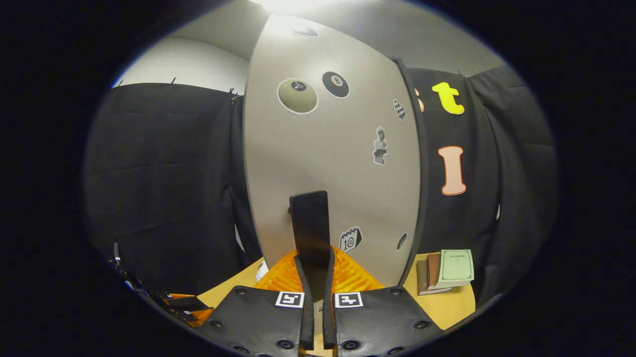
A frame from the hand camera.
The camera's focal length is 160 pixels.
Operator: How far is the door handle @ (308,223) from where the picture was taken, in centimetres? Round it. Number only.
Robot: 13
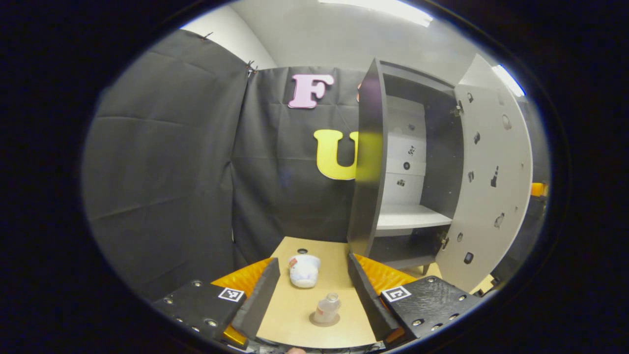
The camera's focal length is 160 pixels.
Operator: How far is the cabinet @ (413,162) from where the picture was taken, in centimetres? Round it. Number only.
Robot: 72
